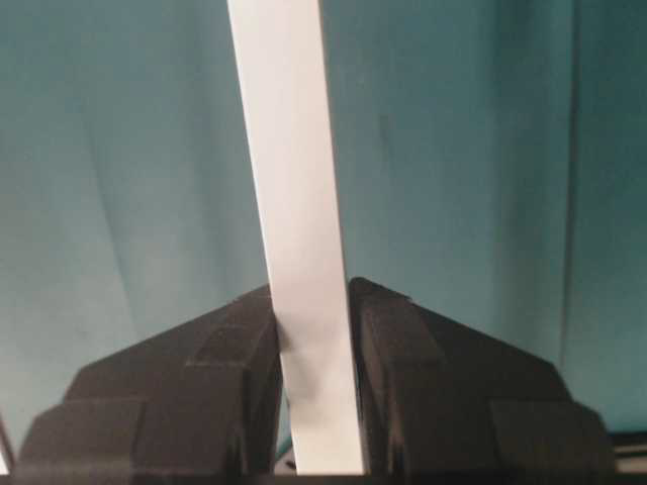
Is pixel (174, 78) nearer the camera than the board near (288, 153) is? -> no
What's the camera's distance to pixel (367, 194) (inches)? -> Estimated at 18.8 inches.
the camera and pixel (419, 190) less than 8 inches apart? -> no
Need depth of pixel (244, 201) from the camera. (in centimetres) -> Close to 48.0 centimetres.
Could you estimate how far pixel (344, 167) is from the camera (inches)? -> 18.5 inches or so.
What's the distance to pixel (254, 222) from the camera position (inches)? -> The camera is 19.1 inches from pixel (254, 222).
